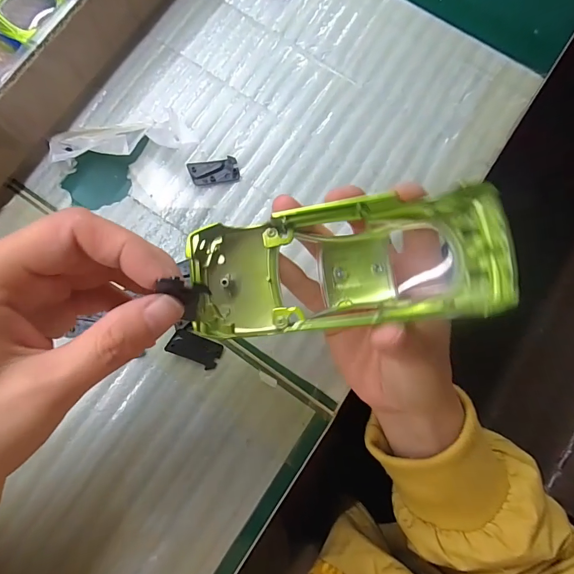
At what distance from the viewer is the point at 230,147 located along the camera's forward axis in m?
0.261

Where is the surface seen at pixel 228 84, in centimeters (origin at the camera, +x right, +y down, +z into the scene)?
(-4.3, -14.8, 26.9)

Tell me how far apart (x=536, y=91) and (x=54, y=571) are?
44.7cm

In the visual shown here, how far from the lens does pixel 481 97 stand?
11.11 inches

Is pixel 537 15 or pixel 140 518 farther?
pixel 537 15

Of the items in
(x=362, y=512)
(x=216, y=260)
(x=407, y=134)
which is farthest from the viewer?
(x=362, y=512)

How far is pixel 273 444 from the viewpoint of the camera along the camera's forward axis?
24.4 cm

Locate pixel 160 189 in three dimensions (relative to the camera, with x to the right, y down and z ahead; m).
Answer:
(-0.088, -0.068, 0.253)

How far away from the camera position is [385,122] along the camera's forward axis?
0.272 m

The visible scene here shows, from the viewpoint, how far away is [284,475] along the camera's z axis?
0.243 m

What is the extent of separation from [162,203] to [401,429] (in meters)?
0.211

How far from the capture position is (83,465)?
9.07 inches

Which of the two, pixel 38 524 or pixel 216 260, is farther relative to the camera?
pixel 38 524

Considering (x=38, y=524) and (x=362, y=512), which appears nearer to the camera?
(x=38, y=524)

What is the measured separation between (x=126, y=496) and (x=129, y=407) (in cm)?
5.2

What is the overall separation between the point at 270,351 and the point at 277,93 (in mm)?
182

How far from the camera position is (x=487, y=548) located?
25.0 centimetres

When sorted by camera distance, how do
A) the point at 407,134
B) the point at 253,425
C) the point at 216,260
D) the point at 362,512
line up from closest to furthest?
the point at 216,260 → the point at 253,425 → the point at 407,134 → the point at 362,512

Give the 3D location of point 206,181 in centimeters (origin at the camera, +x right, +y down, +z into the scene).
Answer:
(-5.7, -7.4, 25.6)

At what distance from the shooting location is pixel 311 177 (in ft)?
0.864

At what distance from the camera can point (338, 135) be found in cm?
26.7

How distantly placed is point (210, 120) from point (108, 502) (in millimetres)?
259

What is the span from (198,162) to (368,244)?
138 mm
